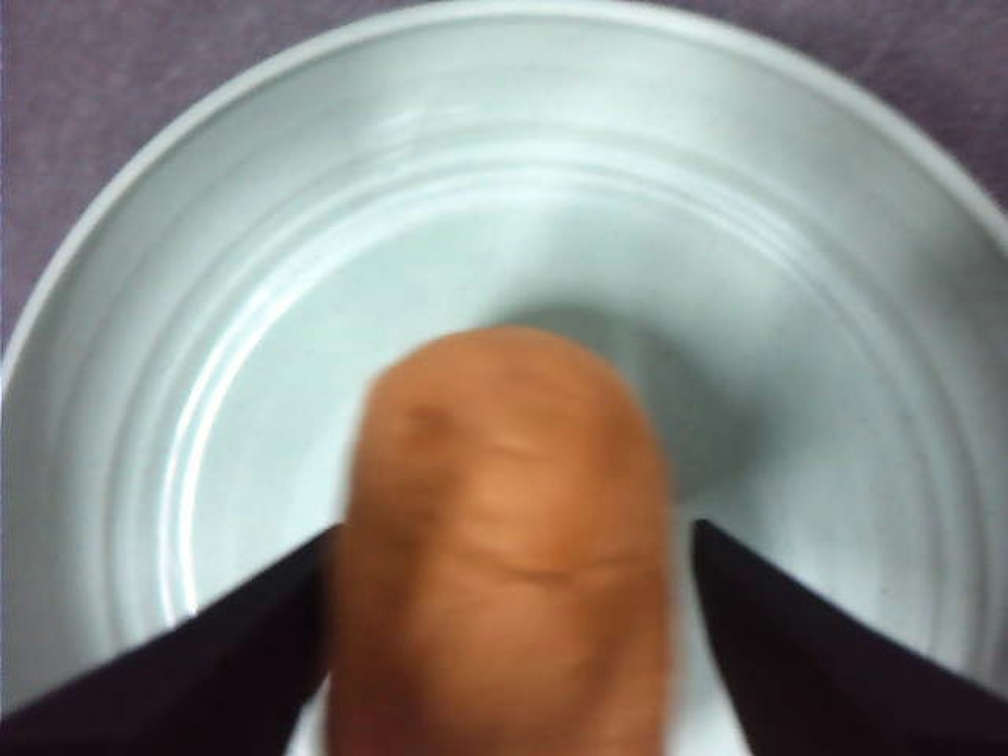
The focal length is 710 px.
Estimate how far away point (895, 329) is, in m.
0.12
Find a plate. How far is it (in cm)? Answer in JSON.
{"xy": [641, 181], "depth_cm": 12.6}
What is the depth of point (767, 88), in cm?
11.2
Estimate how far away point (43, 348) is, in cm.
13.2
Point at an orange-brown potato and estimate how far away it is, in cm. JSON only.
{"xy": [501, 615], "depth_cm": 8.6}
